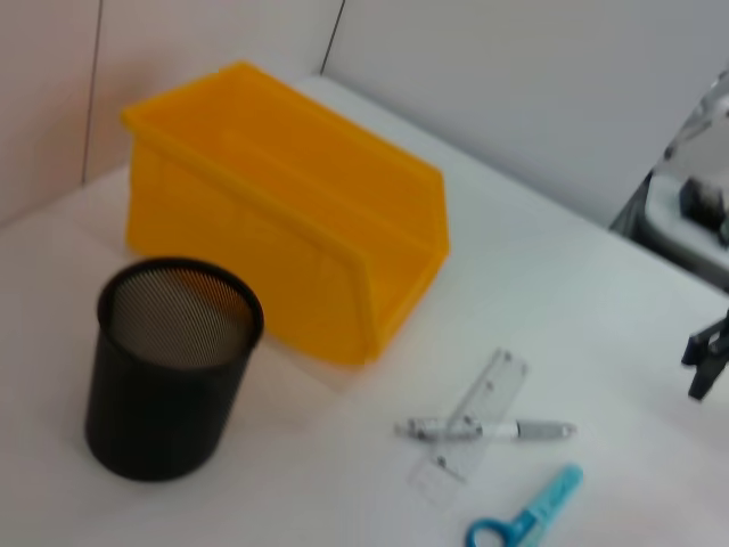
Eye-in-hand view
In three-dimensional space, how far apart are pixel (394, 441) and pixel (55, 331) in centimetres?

~22.8 cm

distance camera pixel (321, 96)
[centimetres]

~80.9 cm

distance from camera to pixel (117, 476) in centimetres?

~38.3 cm

